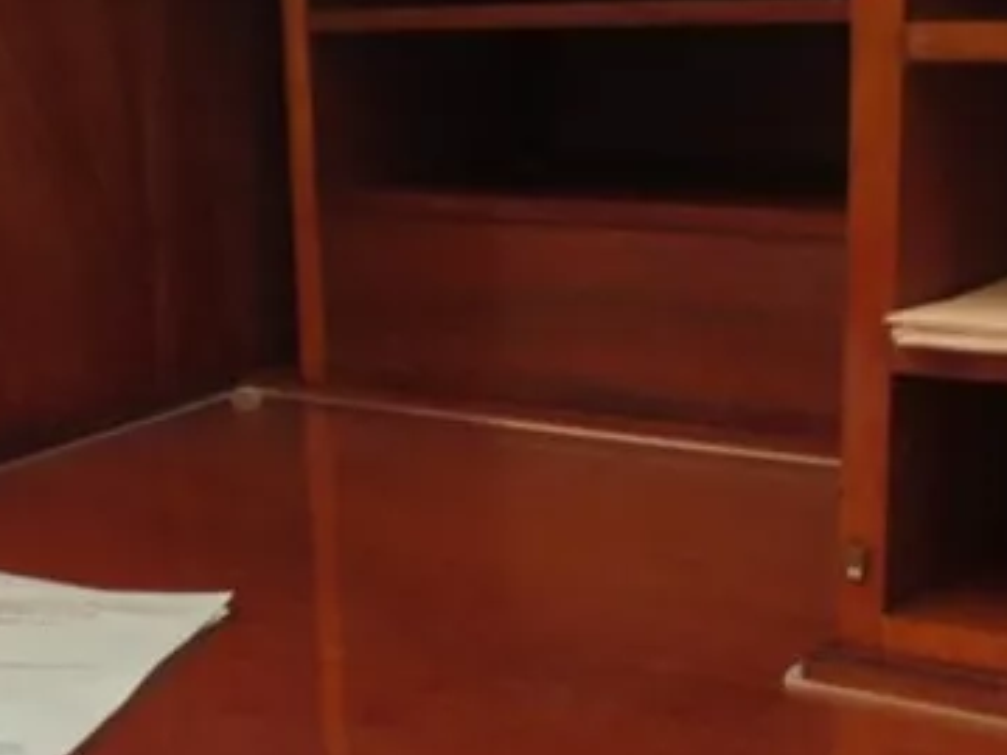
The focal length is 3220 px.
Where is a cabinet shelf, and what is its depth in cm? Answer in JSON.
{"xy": [593, 12], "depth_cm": 138.4}
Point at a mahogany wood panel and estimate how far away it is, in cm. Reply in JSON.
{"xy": [879, 155], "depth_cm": 107.1}
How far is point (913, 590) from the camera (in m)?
1.14
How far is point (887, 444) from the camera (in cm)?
110.5
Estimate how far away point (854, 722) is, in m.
1.09
